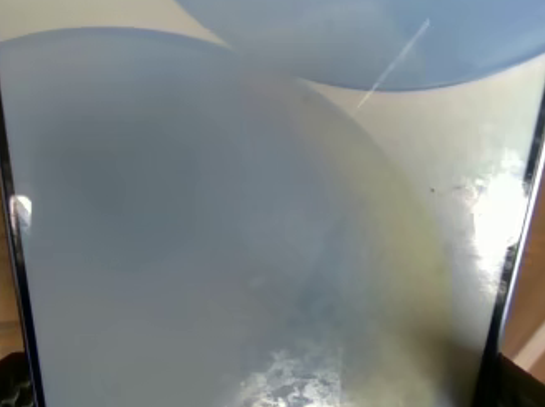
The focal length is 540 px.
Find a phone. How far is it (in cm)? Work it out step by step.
Location: (275, 60)
Endpoints: (2, 193), (532, 193)
Span in the image = 532 - 2 = 530 px
Actual span ≈ 7.6 cm
Depth = focal length · actual span / span in the image = 540 · 7.6 / 530 = 7.7 cm
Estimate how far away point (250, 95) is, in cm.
7.3
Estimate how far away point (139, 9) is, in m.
0.069
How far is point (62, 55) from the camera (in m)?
0.071
